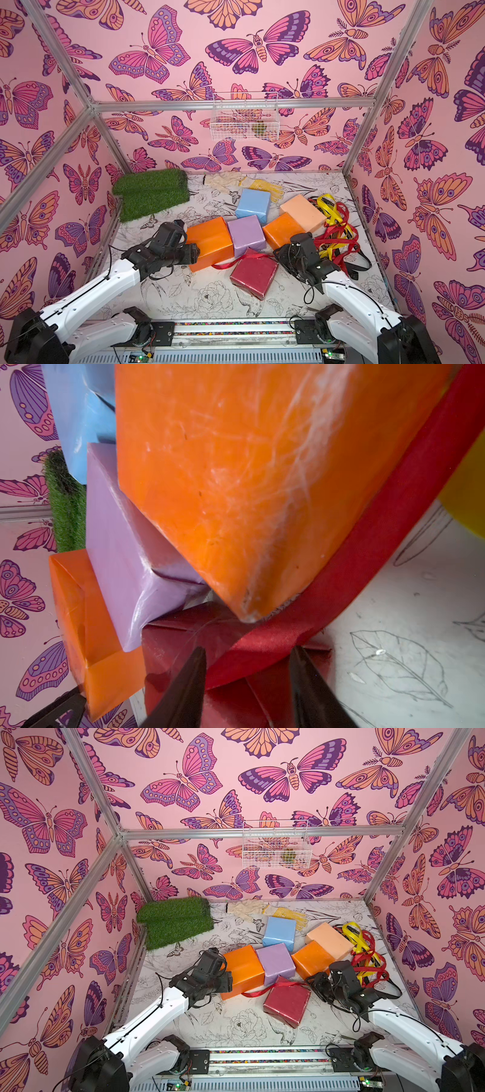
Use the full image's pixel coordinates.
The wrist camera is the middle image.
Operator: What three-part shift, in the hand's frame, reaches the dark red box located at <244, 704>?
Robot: Left 0.1 inches / down 1.1 inches / back 0.2 inches
